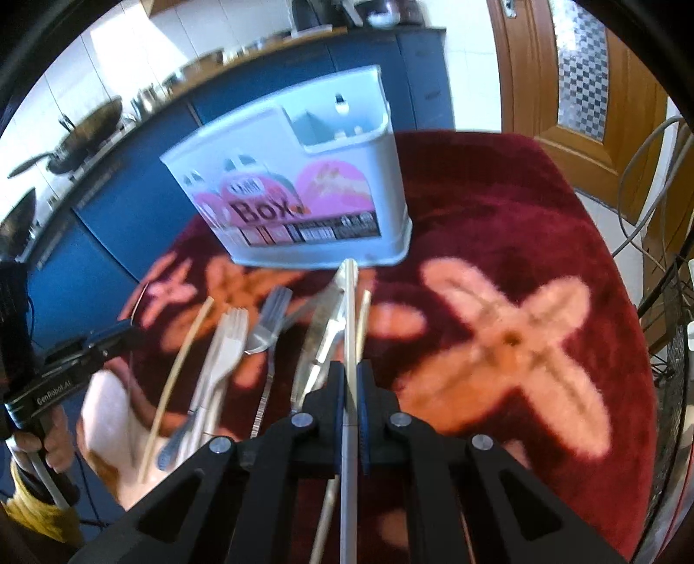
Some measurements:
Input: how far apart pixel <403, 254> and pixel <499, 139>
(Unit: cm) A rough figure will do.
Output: ~29 centimetres.
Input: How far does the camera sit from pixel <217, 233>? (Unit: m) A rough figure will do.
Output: ~0.24 metres.
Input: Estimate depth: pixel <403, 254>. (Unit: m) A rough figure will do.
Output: ~0.21 metres.
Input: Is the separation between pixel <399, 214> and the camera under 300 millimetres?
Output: Yes.
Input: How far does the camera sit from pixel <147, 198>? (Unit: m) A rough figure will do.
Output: ~0.48 metres.
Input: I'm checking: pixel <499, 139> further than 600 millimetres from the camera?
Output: No.
